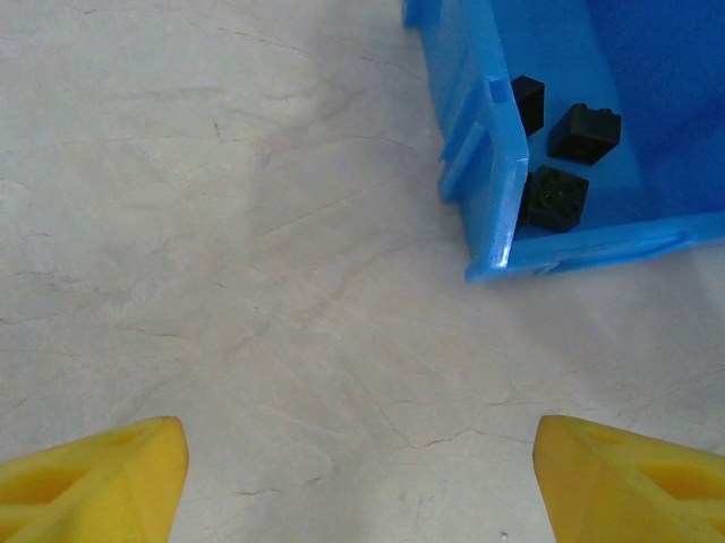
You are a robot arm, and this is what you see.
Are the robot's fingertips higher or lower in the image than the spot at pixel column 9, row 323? In the image, the robot's fingertips appear lower than the spot at pixel column 9, row 323.
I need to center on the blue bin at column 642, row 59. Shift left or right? Confirmed: right.
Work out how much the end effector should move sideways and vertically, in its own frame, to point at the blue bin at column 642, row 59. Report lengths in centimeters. It's 17.8 cm to the right and 7.2 cm up.
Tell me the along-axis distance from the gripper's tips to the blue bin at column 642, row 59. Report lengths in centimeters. 23.5 cm more.
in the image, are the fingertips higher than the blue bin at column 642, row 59 No.
